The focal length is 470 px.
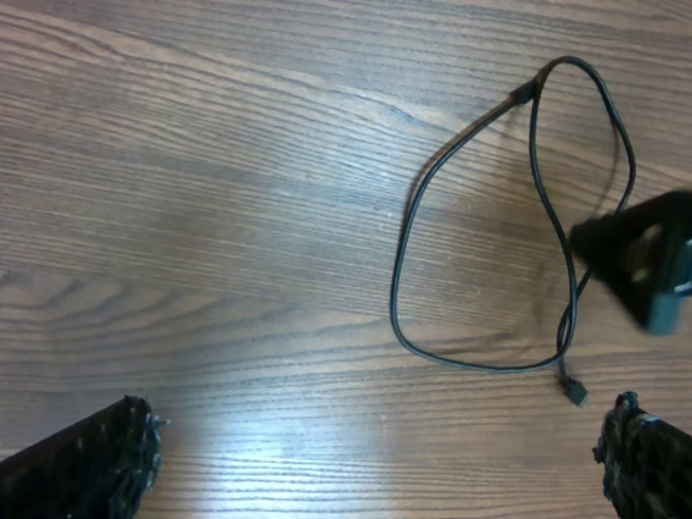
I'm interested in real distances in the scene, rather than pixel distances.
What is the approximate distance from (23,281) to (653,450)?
35.8cm

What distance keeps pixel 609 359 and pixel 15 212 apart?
47.2 cm

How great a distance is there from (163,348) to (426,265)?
200mm

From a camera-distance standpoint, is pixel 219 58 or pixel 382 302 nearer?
pixel 219 58

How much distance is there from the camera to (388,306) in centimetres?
36.3

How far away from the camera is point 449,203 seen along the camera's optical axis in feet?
1.18

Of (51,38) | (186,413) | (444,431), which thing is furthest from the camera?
(444,431)

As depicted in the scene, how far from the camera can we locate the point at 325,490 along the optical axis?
0.38 meters

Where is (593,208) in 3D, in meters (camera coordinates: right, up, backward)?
(0.209, 0.043, -0.379)

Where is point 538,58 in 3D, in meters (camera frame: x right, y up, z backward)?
(0.150, 0.157, -0.353)

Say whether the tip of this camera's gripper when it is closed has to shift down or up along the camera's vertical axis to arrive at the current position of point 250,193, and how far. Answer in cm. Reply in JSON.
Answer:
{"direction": "up", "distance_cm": 8.0}

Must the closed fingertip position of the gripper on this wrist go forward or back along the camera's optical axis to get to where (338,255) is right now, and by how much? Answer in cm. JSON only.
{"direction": "forward", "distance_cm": 25.6}

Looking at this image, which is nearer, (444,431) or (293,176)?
(293,176)

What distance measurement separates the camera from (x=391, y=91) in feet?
1.11

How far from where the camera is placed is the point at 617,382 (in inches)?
16.08

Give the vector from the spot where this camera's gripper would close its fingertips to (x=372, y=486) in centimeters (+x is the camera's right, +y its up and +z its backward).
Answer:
(1.5, -15.3, -28.8)

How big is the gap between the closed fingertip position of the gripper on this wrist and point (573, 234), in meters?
0.22

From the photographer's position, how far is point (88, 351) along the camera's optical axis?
33.3 centimetres

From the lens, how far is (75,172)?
0.32 m

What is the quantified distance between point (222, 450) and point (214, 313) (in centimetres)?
10.6

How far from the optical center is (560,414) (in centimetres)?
40.3

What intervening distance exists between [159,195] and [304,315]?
13.0cm

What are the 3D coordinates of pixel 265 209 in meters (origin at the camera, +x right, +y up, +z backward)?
(-0.056, 0.035, -0.338)

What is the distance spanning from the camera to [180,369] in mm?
345

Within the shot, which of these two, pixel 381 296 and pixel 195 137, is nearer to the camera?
pixel 195 137

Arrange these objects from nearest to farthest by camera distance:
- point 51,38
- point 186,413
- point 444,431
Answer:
point 51,38
point 186,413
point 444,431

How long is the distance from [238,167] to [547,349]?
0.956 feet
